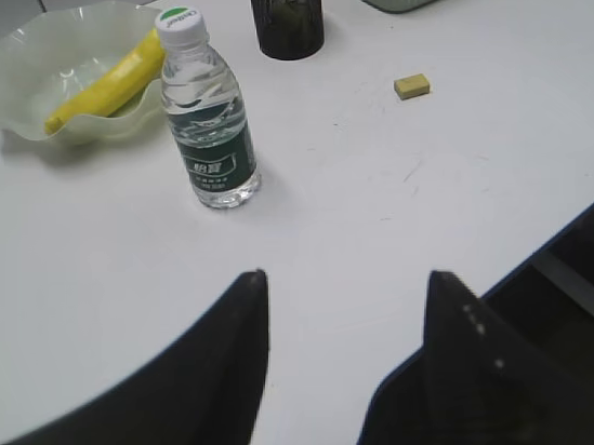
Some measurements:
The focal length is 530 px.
Would a finger opening of 2.6 cm be too small for the bottle? True or false?
true

Compared with the yellow eraser, is the bottle on the right or the left in the picture?
left

Which is true of the bottle compared with the yellow eraser: it is farther from the camera, or it is closer to the camera?
closer

